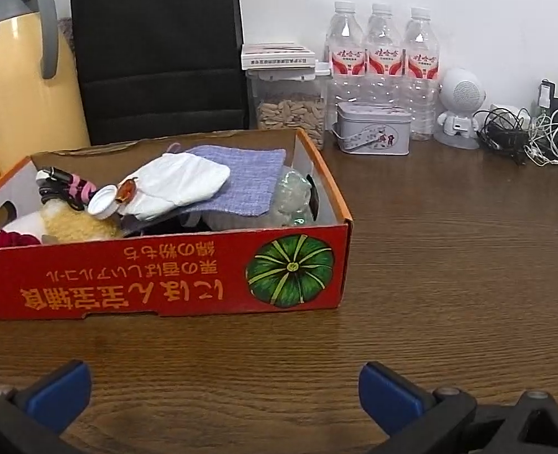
What's the z-distance of point <524, 8> from the camera?
Answer: 23.2 inches
nearer the camera? point <388, 412> or point <407, 158>
Answer: point <388, 412>
Between point <118, 18> and point <362, 267>, what's closest to the camera?
Answer: point <362, 267>
Quick one: depth of point <467, 163>?
Answer: 23.2 inches
